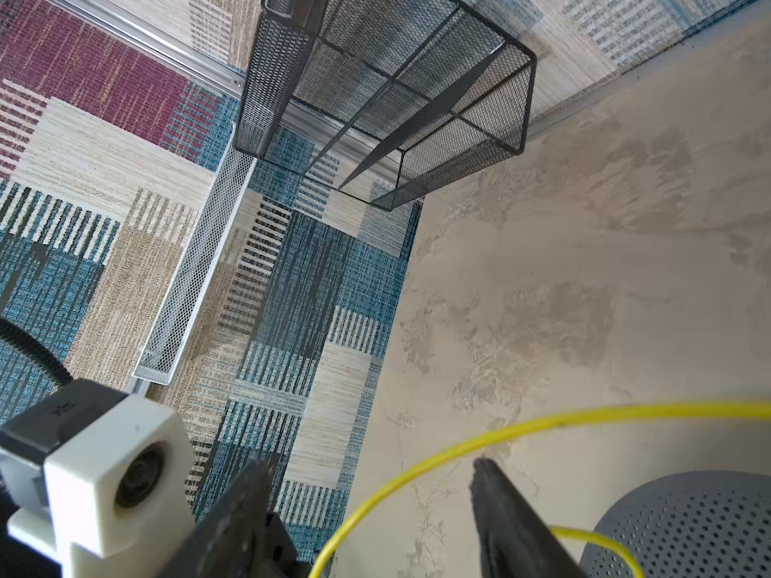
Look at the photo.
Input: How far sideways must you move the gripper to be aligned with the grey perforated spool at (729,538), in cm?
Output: 18.3 centimeters to the right
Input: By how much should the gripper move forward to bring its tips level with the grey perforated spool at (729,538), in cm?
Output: 4.6 centimeters
